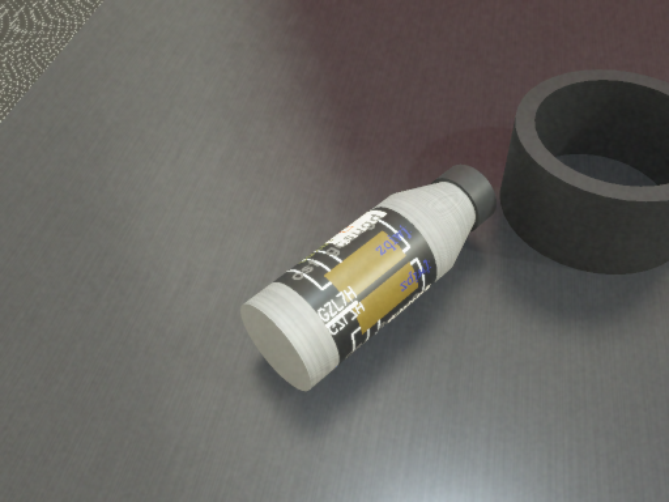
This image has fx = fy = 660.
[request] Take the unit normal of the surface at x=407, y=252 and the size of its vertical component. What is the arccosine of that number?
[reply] 38 deg
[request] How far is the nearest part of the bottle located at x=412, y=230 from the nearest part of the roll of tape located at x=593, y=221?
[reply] 1.3 centimetres
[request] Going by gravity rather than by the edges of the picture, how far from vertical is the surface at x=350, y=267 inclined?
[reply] 78 deg
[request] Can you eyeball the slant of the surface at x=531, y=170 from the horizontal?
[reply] 90 deg
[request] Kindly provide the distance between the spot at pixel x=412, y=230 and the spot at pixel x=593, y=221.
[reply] 8.1 centimetres
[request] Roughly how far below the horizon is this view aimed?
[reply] 49 deg
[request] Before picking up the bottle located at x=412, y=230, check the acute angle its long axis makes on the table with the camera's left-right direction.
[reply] 44 deg
